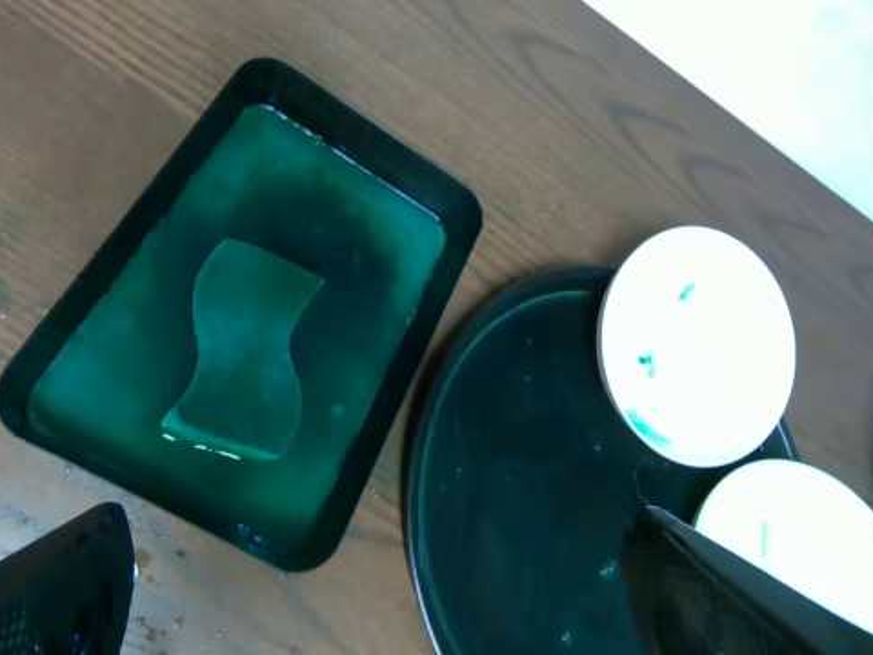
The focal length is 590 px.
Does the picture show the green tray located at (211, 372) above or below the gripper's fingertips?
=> Above.
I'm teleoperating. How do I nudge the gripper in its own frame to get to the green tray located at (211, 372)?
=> 96 mm left; 101 mm down; 225 mm forward.
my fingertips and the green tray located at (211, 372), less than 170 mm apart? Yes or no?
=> No.
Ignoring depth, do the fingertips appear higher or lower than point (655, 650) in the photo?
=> Higher.
